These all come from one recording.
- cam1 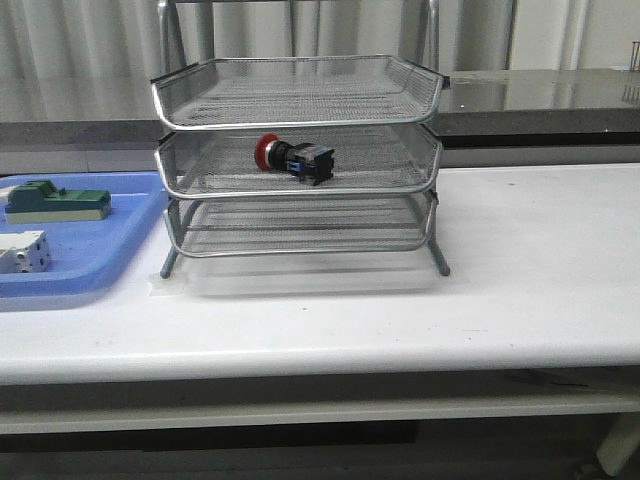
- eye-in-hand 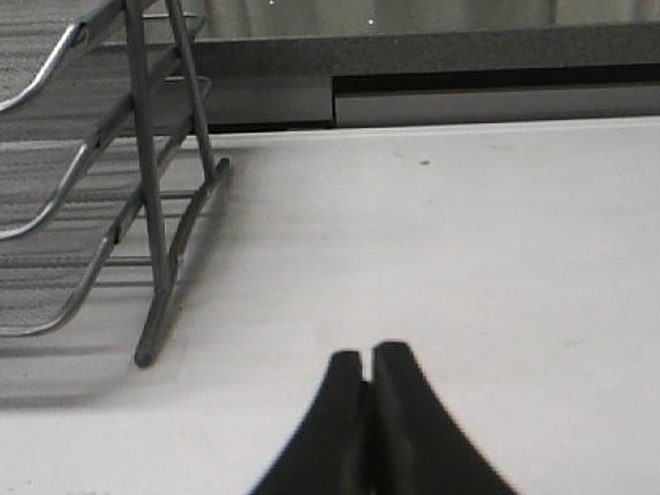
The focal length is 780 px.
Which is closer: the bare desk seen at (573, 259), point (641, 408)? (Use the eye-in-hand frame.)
Point (641, 408).
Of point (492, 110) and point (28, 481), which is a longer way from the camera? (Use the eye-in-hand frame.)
Point (492, 110).
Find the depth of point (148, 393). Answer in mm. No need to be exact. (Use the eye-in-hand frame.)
433 mm.
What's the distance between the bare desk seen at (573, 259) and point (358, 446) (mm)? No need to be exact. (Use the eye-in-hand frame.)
465 mm.
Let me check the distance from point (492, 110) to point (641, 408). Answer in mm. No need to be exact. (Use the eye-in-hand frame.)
402 mm.
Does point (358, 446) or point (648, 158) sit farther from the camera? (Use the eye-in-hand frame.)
Point (648, 158).
